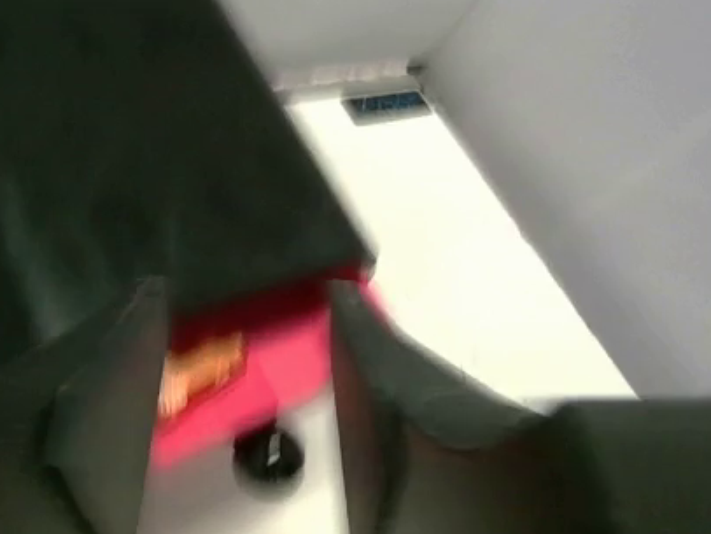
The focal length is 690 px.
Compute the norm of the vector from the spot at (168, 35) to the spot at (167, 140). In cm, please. 7.1 cm
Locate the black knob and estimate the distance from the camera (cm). (270, 456), 28.2 cm
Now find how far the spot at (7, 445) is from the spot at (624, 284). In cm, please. 68.1 cm
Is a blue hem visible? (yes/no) no
